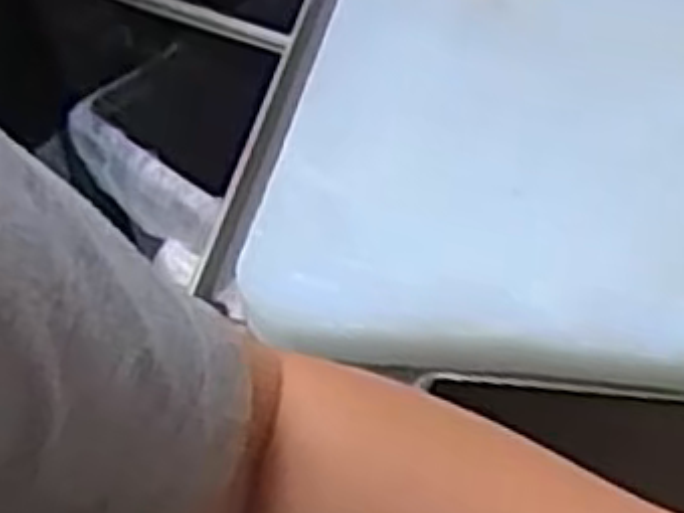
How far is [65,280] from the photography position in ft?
0.922

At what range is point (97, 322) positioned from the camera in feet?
0.947

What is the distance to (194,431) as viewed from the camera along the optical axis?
1.021ft

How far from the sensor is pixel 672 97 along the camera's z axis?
66.1 cm

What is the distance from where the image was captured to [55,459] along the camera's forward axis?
28.4 centimetres

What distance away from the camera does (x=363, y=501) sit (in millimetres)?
341

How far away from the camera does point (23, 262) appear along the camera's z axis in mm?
270

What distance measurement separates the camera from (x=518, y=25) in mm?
728

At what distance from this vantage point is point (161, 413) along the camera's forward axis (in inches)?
11.90
